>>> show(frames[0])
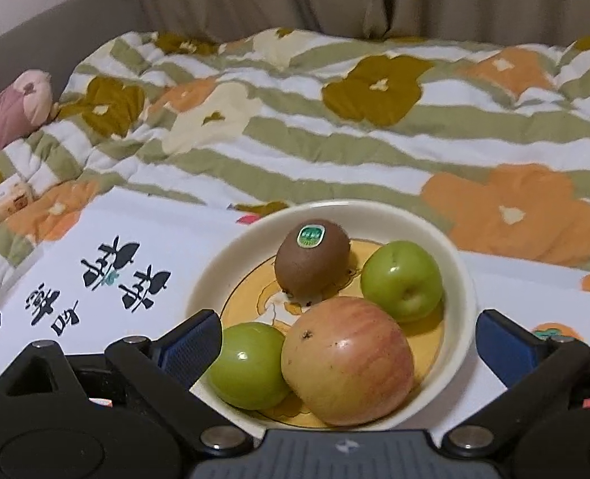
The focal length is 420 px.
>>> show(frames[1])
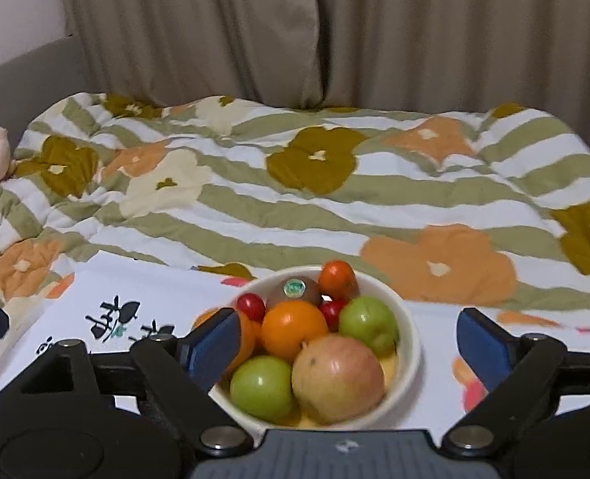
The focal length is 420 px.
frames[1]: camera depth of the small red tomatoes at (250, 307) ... 16 inches
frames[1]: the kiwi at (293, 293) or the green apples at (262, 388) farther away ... The kiwi
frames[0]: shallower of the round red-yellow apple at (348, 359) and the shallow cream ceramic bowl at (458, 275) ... The round red-yellow apple
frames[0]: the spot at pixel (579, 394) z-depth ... 3 inches
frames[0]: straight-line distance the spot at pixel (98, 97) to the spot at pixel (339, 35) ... 30 inches
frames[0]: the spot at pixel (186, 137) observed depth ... 37 inches
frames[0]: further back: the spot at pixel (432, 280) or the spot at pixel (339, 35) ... The spot at pixel (339, 35)
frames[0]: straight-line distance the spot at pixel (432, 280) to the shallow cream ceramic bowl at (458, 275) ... 1 inch
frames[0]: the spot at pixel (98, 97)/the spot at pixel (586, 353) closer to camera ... The spot at pixel (586, 353)
